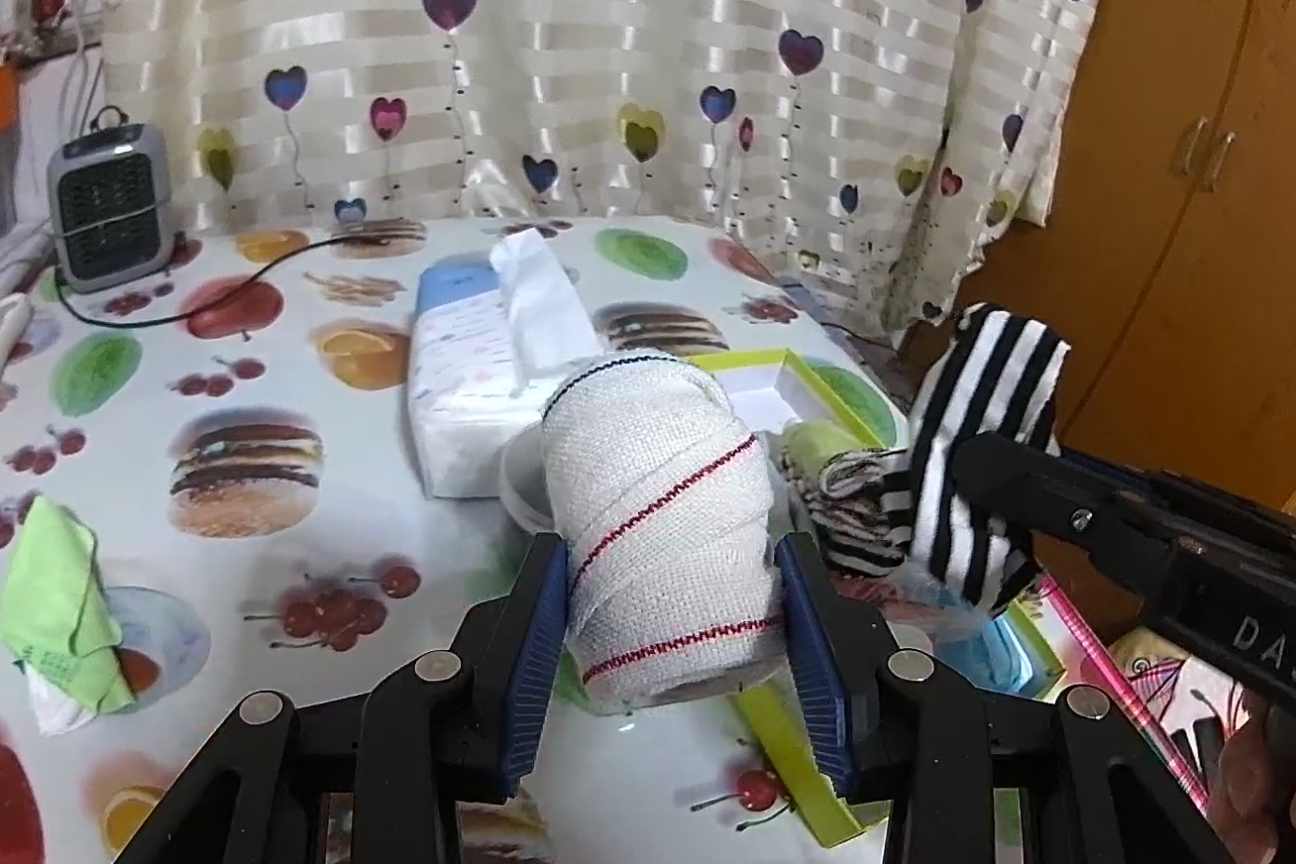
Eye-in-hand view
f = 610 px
Question: Edge to edge, how wide is the white rolled cloth?
Answer: 4.1 cm

Question: If I drew a straight line from the table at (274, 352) to the white rolled cloth at (661, 511), how long would it be?
Answer: 35.8 cm

Question: The tissue pack is how far from the camera?
Answer: 26.8 cm

